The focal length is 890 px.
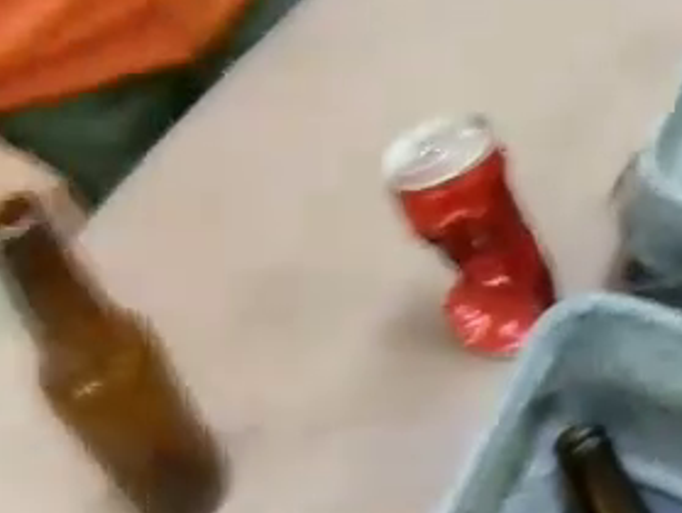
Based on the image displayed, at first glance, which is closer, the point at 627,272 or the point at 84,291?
the point at 84,291

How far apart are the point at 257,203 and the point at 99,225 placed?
109mm

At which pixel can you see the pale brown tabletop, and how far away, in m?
[331,401], 0.446 m

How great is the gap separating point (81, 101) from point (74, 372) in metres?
0.437

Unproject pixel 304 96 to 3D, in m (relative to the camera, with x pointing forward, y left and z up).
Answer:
(0.615, 0.027, 0.112)

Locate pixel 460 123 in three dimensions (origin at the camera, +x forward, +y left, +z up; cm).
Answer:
(39.0, -5.2, 6.0)

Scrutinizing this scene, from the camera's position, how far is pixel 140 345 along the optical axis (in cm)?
34.0

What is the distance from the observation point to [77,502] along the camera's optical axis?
0.435m

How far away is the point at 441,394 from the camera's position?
43.6 centimetres

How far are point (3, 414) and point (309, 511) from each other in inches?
7.80

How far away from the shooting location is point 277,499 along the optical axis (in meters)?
0.416

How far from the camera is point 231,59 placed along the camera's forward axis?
763 mm

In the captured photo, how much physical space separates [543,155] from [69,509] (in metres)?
0.343

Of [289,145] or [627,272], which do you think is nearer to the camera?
[627,272]

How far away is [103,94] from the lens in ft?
2.349

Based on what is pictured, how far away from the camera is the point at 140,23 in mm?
677

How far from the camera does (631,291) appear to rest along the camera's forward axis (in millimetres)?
444

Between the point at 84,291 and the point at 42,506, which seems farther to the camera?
the point at 42,506
